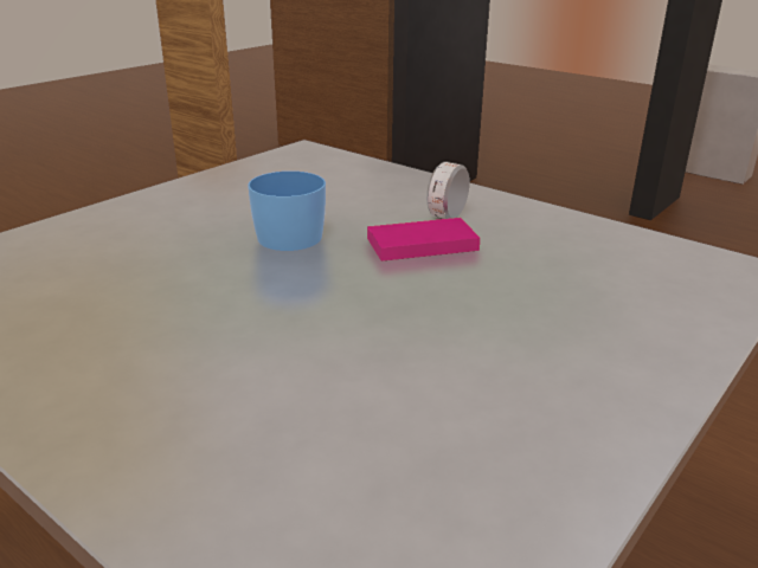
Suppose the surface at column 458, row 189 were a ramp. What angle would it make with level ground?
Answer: 90°
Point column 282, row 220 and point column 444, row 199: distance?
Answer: 248 millimetres
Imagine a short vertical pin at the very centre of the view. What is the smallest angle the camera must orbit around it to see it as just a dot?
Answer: 62°
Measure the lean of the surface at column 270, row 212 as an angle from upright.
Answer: 3°
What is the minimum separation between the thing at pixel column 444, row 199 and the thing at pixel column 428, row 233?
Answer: 18 millimetres
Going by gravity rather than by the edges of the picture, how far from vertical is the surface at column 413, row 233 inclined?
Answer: 90°
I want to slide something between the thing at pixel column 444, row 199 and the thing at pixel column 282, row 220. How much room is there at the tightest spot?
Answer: 157 millimetres
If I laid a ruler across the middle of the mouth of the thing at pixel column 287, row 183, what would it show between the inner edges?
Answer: 104 millimetres
